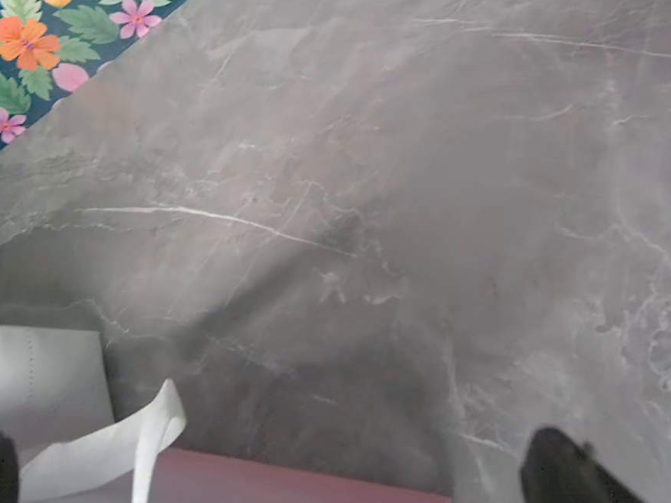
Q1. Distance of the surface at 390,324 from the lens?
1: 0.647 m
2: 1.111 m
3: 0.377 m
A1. 3

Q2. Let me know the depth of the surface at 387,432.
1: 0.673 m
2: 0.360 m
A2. 2

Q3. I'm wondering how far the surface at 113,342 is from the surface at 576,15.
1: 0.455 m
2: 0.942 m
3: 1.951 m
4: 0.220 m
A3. 1

